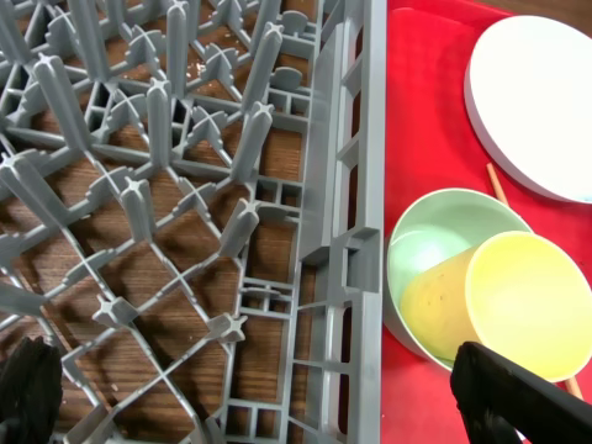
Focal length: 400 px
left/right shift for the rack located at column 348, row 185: Right 2 in.
